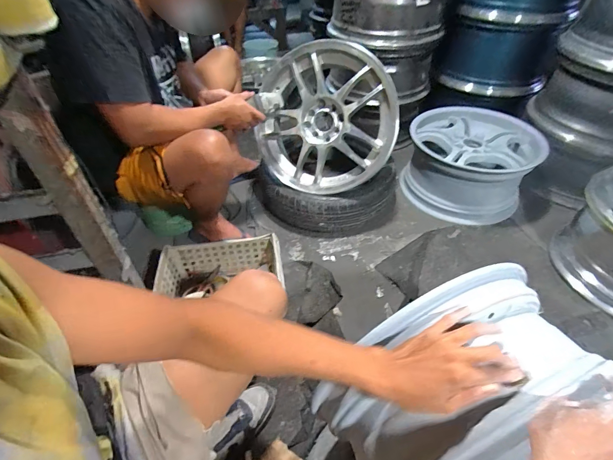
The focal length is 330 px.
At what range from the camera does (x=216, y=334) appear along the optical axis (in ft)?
1.17

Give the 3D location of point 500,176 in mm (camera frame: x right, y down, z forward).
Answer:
(630, -175, 1056)

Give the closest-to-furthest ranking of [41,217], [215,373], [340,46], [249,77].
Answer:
1. [215,373]
2. [41,217]
3. [340,46]
4. [249,77]

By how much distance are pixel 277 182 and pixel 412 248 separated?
0.52 metres

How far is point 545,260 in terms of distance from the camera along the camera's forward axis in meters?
1.03

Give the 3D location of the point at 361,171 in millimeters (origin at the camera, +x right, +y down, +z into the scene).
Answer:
(177, -189, 1058)

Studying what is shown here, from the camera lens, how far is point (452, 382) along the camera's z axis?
14.21 inches

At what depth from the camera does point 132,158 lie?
2.770 feet

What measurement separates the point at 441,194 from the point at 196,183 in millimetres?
848

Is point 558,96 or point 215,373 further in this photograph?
point 558,96

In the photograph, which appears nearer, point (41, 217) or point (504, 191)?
point (41, 217)

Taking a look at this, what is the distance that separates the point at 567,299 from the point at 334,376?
2.965 feet

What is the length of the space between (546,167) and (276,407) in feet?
4.32

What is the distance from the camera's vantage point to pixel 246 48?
2464mm

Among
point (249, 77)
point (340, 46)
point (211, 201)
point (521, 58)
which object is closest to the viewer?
point (211, 201)

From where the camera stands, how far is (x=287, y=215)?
116.9 cm

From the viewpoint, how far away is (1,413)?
0.671 ft

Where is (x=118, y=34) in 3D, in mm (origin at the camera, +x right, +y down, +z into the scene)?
(-403, -420, 705)

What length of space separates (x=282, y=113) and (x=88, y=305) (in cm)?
92.4

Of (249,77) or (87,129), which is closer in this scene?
(87,129)

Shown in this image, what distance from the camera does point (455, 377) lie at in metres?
0.36

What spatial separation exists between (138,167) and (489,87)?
1421 millimetres

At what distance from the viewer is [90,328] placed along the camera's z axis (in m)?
0.28
